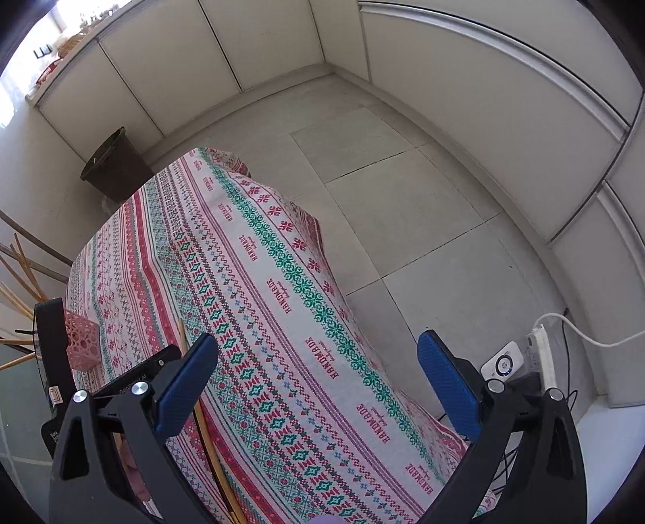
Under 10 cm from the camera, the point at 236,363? No.
